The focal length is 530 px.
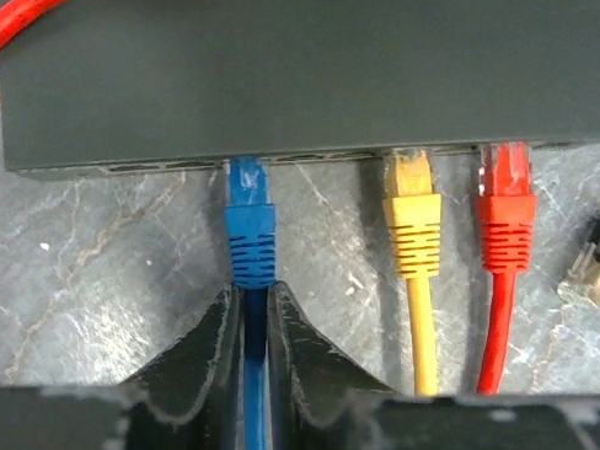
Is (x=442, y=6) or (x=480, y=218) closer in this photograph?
(x=442, y=6)

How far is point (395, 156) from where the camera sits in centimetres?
14.4

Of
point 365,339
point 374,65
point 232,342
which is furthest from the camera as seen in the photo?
point 365,339

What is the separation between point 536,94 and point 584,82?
14 millimetres

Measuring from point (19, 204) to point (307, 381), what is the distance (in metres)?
0.105

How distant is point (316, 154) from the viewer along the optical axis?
0.138 m

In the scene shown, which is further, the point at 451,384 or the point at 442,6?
the point at 451,384

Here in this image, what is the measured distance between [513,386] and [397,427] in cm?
14.5

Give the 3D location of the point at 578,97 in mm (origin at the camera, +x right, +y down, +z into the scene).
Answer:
(72, -33, 144)

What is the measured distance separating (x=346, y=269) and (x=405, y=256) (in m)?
0.020

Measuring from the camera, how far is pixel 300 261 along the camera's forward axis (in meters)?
0.155

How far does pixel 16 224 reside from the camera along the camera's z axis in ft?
0.469

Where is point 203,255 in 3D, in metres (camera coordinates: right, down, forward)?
(-0.028, 0.009, 0.151)

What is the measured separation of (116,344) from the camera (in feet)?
0.481

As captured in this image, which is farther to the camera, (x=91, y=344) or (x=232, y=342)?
(x=91, y=344)

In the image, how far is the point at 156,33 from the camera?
124mm

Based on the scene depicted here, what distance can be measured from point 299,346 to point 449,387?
0.269ft

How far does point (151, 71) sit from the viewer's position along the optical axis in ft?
0.408

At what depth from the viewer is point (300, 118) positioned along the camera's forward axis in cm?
13.0

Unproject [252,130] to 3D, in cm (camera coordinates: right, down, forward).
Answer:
(-1.2, -2.3, 12.8)

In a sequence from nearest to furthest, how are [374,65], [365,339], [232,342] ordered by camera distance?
[232,342]
[374,65]
[365,339]

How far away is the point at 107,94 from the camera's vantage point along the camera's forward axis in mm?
123

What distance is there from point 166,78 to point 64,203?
0.162 feet
